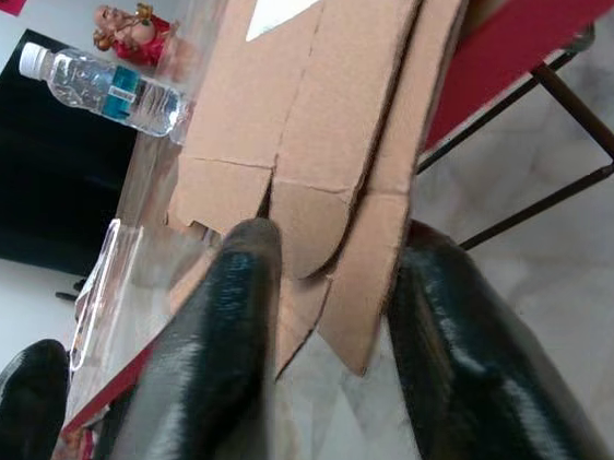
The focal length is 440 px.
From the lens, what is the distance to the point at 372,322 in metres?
0.080

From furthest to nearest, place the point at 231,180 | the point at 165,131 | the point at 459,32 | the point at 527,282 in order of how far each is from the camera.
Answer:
the point at 527,282, the point at 165,131, the point at 231,180, the point at 459,32

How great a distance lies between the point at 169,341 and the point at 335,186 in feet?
0.176

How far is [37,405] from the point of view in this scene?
0.483ft

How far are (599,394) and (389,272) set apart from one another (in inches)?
35.60

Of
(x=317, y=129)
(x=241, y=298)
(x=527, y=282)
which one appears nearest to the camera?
(x=241, y=298)

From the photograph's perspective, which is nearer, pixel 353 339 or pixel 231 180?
pixel 353 339

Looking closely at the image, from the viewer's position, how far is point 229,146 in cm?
17.2

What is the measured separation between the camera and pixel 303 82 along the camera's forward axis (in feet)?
0.424

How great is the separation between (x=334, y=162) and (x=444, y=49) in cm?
3.3

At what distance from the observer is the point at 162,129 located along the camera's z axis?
424 millimetres

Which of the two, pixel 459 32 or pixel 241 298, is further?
pixel 459 32

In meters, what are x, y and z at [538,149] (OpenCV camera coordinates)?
(0.512, -0.179, 0.968)

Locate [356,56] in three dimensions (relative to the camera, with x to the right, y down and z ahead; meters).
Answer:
(0.012, -0.042, 0.106)

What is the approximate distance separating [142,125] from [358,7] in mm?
357

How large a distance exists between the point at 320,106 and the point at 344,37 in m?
0.019

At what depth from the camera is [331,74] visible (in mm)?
116

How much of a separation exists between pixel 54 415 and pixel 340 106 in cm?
14.1

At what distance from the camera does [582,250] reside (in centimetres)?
84.2

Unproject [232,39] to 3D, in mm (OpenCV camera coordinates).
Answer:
(-37, -94, 218)

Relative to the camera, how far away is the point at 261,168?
13.9 centimetres

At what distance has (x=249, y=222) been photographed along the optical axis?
0.093m

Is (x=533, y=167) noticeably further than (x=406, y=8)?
Yes
